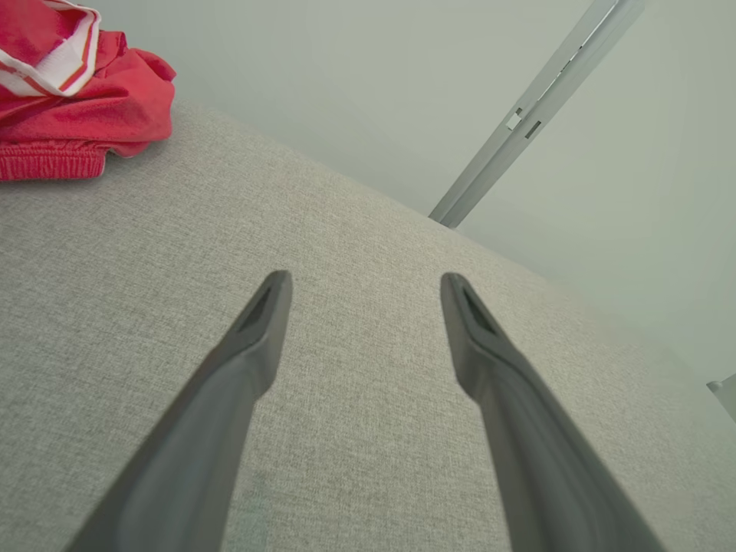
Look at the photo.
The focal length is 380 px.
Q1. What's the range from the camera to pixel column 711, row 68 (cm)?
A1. 61.4

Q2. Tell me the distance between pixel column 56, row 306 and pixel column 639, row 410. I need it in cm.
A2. 48.7

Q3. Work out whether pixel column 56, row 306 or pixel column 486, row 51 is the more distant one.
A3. pixel column 486, row 51

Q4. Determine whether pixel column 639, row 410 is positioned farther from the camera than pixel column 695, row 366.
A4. No

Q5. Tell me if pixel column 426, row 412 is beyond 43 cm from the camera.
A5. No

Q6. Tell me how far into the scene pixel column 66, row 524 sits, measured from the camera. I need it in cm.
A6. 12.4

